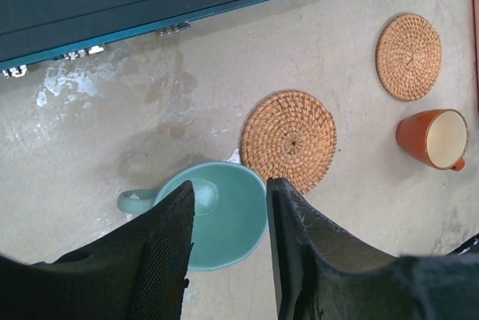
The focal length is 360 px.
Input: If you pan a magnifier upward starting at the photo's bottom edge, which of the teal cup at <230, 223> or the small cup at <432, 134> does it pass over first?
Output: the teal cup
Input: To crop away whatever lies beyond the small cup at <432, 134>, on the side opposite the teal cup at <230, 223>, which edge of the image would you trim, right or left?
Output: right
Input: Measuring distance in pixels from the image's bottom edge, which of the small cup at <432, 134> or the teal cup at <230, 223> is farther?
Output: the small cup
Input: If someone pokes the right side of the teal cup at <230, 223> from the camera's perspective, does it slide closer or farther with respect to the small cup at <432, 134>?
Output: farther
